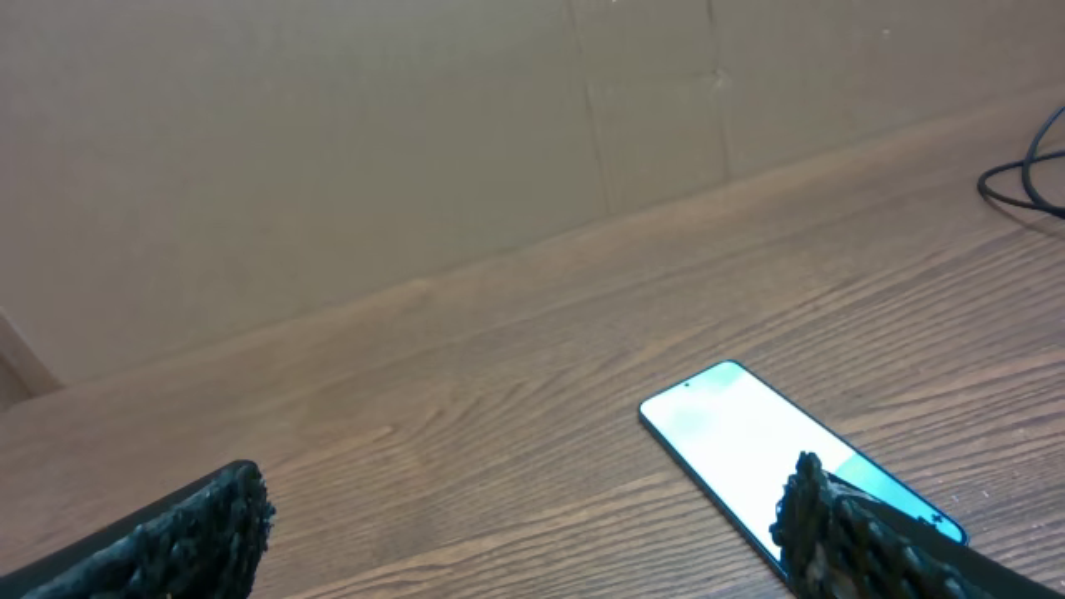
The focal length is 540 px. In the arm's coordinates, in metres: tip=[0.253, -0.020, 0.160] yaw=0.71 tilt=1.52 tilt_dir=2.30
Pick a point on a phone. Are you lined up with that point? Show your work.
Phone: at (729, 426)
Where the gripper would land if lowered straight down: below the image
Gap right in the image ≈ 0.076 m
Gap up in the image ≈ 0.171 m
Image right, in the arm's axes = (cos(yaw), sin(yaw)) = (cos(0.71), sin(0.71)) = (0.758, 0.652)
Image up, in the arm's axes = (-sin(yaw), cos(yaw)) = (-0.652, 0.758)
Move = gap right × image right + gap up × image up = 0.076 × (0.758, 0.652) + 0.171 × (-0.652, 0.758) = (-0.054, 0.179) m
New position = tip + move = (0.253, -0.020) + (-0.054, 0.179) = (0.199, 0.159) m
Length of the move = √((-0.054)² + 0.179²) = 0.187 m
Lined up (within 0.02 m)? 0.187 ≥ 0.02, so no
